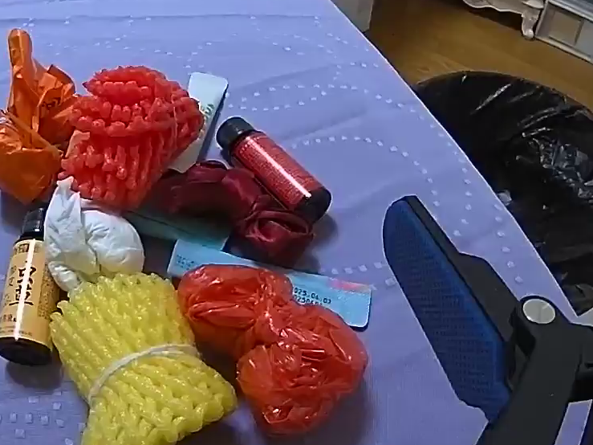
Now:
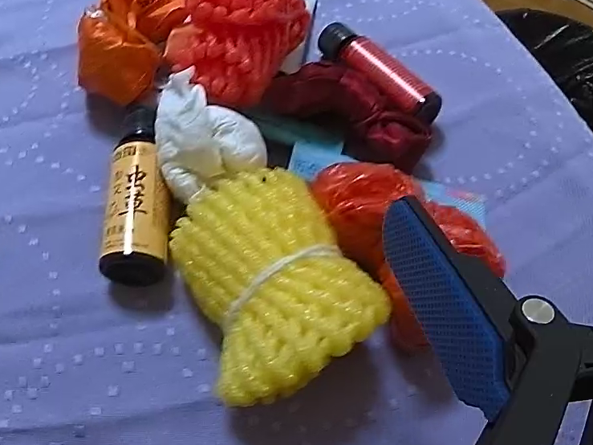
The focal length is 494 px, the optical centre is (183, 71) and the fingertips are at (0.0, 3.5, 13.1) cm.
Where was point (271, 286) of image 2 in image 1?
[118, 379]
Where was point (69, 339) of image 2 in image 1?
out of view
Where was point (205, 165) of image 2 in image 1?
[82, 265]
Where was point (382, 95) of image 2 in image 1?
[265, 193]
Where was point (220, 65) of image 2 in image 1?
[99, 173]
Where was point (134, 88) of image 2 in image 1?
[34, 189]
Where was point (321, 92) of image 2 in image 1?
[201, 194]
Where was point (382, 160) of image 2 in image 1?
[258, 257]
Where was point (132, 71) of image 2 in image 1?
[32, 174]
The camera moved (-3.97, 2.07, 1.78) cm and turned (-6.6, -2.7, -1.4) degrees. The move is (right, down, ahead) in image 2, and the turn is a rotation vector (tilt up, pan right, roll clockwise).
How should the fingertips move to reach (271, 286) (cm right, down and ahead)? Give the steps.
In image 1: (118, 379)
Lens distortion: too large to triangulate
Depth: about 12.3 cm
Right of the camera: about 2.4 cm
Down from the camera: about 5.8 cm
From the fingertips = (right, down, depth) - fingertips = (2.4, 5.8, 12.3) - (0.0, 3.5, 13.1) = (2.4, 2.3, -0.8) cm
Would closing now pinch that exact spot? no
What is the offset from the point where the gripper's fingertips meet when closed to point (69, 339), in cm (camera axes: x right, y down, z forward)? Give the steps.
In image 1: out of view, so can't triangulate
Depth: about 14.8 cm
Right of the camera: about -3.9 cm
Down from the camera: about 9.2 cm
From the fingertips = (right, down, depth) - fingertips = (-3.9, 9.2, 14.8) - (0.0, 3.5, 13.1) = (-3.9, 5.7, 1.7) cm
Would closing now pinch that exact spot? no
